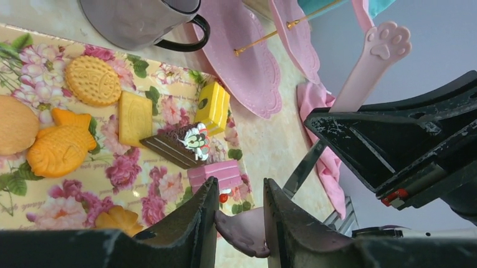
Q1. Which half of the picture would contain the part of the flower-patterned tray at (x=125, y=177), right or left, after a flip that keeps the top and bottom edges where they are?
A1. right

Q2. In the camera's image, would moving the pink cake slice at (x=222, y=169) straight to the right head it toward the yellow block at (x=134, y=115)?
A2. no

